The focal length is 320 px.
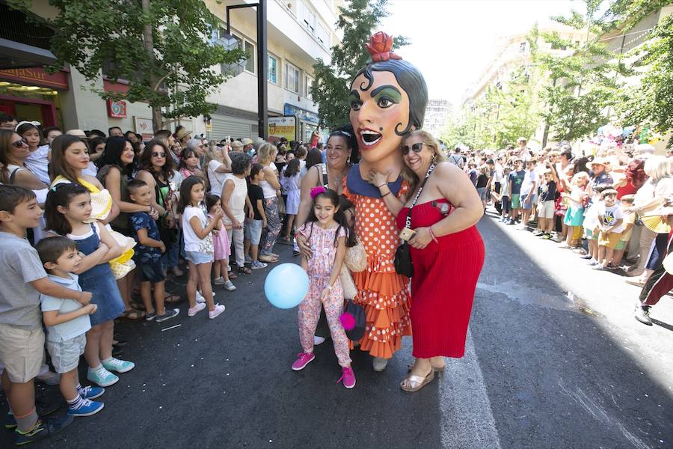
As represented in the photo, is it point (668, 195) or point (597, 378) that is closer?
point (597, 378)

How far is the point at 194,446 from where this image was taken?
6.35 ft

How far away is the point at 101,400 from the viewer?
2250mm

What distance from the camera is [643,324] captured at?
3660mm

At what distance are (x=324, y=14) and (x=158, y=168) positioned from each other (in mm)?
23801

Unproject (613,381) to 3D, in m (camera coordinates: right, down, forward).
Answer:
(2.29, 1.30, 2.67)

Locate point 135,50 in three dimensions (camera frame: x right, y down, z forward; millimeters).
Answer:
(-3029, -2623, 4867)

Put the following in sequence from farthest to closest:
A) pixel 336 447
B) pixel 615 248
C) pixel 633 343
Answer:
1. pixel 615 248
2. pixel 633 343
3. pixel 336 447

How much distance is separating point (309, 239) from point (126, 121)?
9.55m

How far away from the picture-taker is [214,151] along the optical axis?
5059 mm

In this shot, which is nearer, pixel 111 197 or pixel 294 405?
pixel 294 405

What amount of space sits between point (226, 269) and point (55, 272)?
229 cm

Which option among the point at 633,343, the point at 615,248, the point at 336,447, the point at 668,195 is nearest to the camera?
the point at 336,447

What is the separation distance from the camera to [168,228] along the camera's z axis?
3604 mm

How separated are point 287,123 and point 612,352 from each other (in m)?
14.7

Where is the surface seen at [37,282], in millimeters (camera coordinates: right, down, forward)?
(-1649, 319, 1776)

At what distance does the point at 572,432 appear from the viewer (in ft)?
7.02

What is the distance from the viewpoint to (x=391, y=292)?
95.4 inches

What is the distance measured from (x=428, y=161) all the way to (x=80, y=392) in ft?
9.39

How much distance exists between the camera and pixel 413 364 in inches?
108

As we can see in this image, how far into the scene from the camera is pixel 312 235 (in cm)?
244

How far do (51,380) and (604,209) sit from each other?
726 cm
